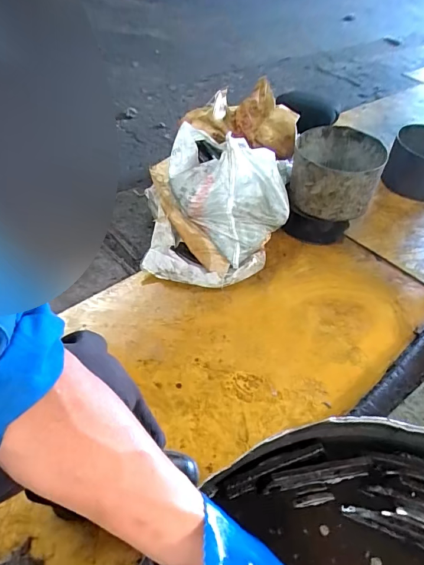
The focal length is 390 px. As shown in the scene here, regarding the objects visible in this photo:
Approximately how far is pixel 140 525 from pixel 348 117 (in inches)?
79.93

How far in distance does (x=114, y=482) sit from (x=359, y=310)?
0.99 metres

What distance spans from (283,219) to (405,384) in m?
0.60

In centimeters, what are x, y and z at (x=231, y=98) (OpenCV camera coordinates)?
(9.7, -92.7, 198.3)

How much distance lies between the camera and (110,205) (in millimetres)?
1468

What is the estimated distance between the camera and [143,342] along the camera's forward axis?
3.429ft

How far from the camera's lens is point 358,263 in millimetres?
1274

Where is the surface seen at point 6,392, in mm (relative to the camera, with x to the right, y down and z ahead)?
(-139, 74, 265)

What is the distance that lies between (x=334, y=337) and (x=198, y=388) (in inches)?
16.13

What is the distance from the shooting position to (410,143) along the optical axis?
1.46 meters

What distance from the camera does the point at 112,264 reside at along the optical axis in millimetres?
1221

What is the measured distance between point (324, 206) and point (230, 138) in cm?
35.7

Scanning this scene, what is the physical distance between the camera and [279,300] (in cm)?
115.9

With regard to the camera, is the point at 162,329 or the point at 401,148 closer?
the point at 162,329

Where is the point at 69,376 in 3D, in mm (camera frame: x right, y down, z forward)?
(-112, 74, 309)

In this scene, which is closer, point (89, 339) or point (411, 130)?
point (89, 339)

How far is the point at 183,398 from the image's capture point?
942 mm

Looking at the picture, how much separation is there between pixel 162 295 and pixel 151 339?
158 mm

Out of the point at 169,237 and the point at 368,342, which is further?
the point at 169,237

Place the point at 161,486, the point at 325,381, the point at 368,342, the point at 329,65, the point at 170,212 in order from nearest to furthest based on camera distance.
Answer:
the point at 161,486 < the point at 325,381 < the point at 368,342 < the point at 170,212 < the point at 329,65

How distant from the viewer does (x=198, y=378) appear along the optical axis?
38.83 inches

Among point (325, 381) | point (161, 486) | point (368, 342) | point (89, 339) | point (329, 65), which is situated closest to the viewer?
point (161, 486)

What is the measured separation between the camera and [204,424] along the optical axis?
0.90 meters
